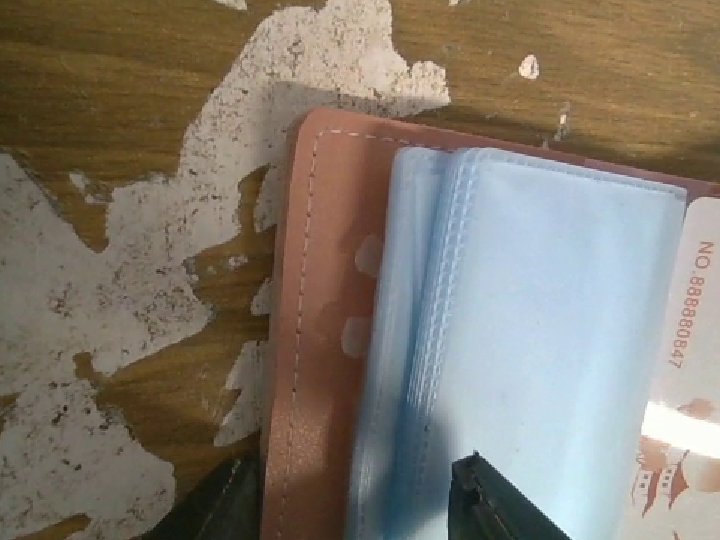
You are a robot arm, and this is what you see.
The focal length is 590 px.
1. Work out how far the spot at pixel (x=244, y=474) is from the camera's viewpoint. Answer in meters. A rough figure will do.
0.09
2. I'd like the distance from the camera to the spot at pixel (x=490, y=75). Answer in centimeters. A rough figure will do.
11
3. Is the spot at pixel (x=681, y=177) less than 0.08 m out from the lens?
Nope.
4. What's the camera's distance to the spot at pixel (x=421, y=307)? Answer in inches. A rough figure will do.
4
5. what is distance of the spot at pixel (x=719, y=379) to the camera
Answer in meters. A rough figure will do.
0.12
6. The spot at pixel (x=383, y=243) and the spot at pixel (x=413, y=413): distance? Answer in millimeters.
27
